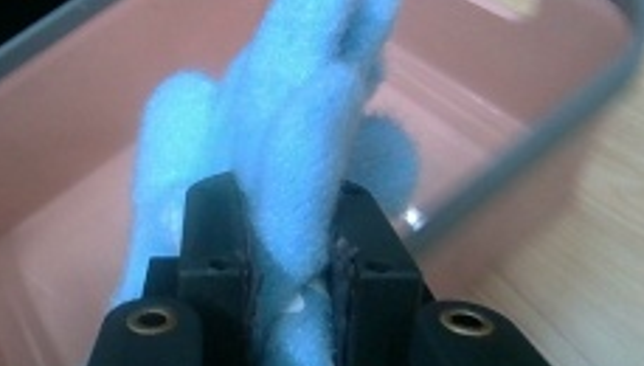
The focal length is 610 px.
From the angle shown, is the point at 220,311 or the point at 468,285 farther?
the point at 468,285

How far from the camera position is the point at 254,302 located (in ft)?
0.265

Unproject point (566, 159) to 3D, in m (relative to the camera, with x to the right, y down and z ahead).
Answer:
(0.081, -0.008, 0.224)

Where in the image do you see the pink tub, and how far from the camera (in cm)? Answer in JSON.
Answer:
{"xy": [43, 184], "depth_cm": 29.7}

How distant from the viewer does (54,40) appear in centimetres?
26.3

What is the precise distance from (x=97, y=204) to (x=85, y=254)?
0.030m

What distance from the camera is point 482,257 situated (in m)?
0.237

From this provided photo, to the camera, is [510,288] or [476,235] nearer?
[476,235]

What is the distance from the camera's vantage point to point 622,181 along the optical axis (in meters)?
0.270

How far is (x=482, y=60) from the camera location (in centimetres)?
28.7

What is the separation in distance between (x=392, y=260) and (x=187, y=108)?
47 millimetres

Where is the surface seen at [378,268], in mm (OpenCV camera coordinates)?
(7, 11, 77)

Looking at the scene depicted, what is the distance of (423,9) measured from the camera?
0.298 m

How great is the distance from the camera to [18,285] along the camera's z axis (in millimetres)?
279

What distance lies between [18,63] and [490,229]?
0.682 feet

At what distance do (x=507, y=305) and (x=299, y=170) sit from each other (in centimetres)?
18.6

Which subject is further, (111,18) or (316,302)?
(111,18)

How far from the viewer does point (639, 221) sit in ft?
0.849
